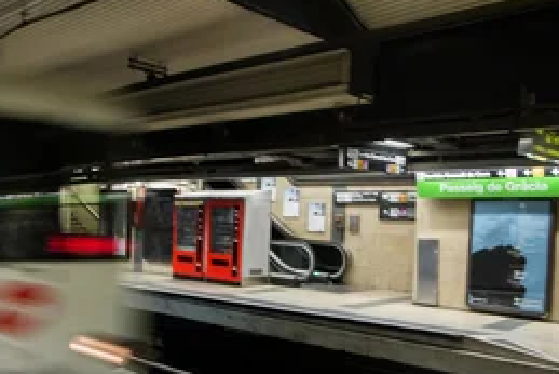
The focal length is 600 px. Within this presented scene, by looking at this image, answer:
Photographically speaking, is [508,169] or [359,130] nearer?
[359,130]

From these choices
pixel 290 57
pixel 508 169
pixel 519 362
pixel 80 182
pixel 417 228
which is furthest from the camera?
pixel 417 228

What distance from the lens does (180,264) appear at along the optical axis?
598 inches

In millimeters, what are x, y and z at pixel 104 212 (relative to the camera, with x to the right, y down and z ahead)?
(-1301, 200, 4332)

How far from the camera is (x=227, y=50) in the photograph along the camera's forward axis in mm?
6307

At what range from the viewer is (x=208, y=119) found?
7.34 metres

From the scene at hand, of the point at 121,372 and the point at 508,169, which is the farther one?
the point at 508,169

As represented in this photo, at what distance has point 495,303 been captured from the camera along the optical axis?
11.7 meters

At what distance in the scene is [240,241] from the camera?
13.9m

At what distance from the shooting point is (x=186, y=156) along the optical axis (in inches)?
338

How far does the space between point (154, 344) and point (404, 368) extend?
5169 millimetres

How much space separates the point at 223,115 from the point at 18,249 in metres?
3.53

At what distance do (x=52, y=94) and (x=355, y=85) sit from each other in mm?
2745

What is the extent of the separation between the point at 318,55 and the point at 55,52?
9.49 feet

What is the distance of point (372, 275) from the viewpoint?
14626mm

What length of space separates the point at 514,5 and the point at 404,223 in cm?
963

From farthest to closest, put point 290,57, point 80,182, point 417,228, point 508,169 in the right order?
point 417,228 > point 508,169 > point 290,57 > point 80,182

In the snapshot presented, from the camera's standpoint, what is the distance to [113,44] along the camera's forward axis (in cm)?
629

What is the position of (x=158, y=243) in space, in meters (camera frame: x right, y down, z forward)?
(-3.93, 1.84, 18.91)

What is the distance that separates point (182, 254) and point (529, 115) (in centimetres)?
1139

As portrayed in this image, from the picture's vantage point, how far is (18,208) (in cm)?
383

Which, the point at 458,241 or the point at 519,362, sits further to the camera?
the point at 458,241

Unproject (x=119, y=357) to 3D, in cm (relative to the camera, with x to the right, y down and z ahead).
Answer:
(-115, 123, 412)
